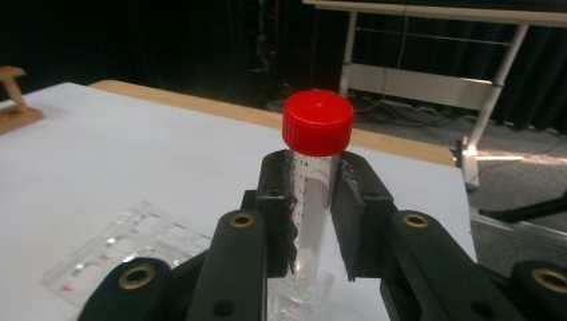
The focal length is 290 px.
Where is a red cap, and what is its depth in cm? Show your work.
Position in the image: (317, 110)
Endpoints: (284, 123), (352, 123)
Size in pixels = 352 - 284 = 68 px
Actual size ≈ 1.6 cm
Depth = focal length * actual size / size in pixels = 290 * 1.6 / 68 = 6.8 cm
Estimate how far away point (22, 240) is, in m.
0.281
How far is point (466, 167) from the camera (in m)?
1.428
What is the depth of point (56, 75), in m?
1.253
